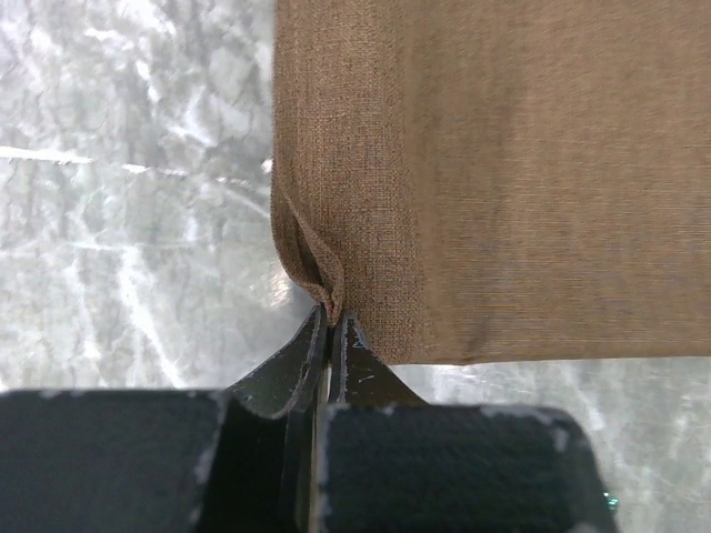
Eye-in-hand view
Measured in 3D, the distance from point (36, 94) to point (570, 347) is 249 mm.
Measured in 3D, the distance from point (658, 317) to point (531, 323) is 56 mm.
Measured in 3D, the distance from point (666, 374) to point (101, 126) is 272 mm.
Point (36, 94) sits 182 mm from the camera.
In camera coordinates, point (101, 126) has a depth of 183 mm.
The estimated depth of point (666, 374) from the camera is 195 mm.
